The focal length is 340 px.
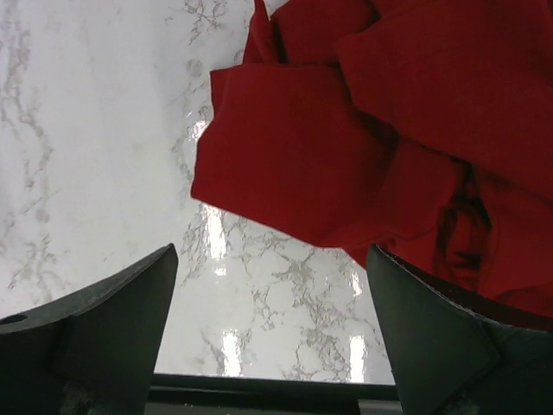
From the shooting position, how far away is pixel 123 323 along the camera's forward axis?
0.097 metres

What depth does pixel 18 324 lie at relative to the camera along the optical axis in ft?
0.229

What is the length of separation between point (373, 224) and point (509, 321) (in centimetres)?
13.1

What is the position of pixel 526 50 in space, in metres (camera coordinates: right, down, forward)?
(0.135, -0.084, 0.179)

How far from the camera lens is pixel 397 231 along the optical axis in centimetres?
19.1

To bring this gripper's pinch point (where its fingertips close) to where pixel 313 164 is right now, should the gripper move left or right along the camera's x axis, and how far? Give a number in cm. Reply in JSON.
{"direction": "right", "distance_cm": 2.6}

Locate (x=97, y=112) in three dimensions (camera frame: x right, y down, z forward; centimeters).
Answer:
(-14.2, -7.7, 26.8)

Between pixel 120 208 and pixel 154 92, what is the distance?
4.08 inches

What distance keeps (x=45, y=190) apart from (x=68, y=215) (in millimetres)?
29

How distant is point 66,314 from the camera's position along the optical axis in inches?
3.10

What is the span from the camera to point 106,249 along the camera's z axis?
0.999ft

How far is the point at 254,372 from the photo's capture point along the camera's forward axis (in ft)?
1.063

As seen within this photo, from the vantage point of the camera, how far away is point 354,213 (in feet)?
0.701

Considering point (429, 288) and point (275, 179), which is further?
point (275, 179)

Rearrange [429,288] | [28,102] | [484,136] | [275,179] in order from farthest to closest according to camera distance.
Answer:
1. [28,102]
2. [275,179]
3. [484,136]
4. [429,288]

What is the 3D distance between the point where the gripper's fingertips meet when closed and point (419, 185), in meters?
0.096

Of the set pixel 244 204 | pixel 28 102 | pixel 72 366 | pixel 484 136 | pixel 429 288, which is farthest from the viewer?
pixel 28 102

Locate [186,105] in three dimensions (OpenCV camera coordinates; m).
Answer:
(-0.068, -0.079, 0.258)

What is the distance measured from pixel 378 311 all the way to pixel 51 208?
0.296m

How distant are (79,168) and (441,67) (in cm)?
27.8

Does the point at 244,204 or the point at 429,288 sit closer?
the point at 429,288

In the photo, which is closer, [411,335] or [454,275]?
[411,335]

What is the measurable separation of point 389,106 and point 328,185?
6.0 centimetres

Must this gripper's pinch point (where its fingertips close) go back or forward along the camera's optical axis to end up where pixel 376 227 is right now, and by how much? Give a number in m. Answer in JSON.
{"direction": "forward", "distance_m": 0.051}

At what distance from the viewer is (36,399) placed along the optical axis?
0.065 meters

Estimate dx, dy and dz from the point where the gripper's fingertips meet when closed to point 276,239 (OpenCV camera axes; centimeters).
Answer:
(0.3, 0.5, 13.2)

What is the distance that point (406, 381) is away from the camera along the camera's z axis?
0.106 meters
